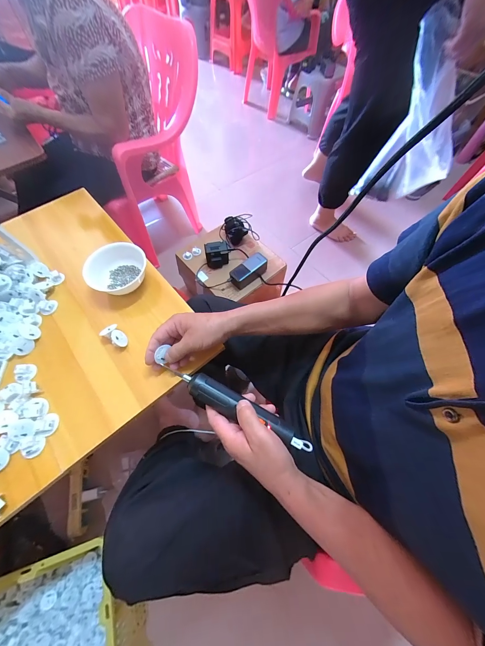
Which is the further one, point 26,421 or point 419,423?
point 26,421

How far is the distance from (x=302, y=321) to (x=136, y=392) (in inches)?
11.89

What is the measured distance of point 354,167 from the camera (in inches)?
38.09

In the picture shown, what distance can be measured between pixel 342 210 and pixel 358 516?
3.862 feet

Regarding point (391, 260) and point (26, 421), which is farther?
point (26, 421)

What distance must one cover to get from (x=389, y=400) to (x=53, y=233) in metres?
0.802

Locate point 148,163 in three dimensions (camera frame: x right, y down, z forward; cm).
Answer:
(-32.6, -55.4, 84.1)

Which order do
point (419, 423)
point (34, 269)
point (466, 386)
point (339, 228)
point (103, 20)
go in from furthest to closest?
1. point (339, 228)
2. point (103, 20)
3. point (34, 269)
4. point (419, 423)
5. point (466, 386)

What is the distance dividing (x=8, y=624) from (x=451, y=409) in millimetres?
1082

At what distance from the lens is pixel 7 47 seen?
36.09 inches

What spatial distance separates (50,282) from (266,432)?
0.501m

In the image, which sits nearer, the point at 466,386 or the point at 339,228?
the point at 466,386

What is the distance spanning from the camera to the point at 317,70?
142.5 cm

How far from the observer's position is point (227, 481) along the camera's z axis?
418mm

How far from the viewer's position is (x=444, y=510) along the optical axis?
0.722 feet

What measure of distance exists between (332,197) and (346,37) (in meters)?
0.747

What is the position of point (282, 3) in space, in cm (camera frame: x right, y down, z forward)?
(20.3, -163.5, 123.2)

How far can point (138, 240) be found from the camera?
3.318 ft

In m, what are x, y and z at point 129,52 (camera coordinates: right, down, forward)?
(-0.297, -0.707, 0.627)

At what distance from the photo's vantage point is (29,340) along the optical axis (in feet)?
1.427

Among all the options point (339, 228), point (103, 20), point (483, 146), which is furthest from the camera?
point (483, 146)

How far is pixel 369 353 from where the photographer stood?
32.9 cm

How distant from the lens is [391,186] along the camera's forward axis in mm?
798
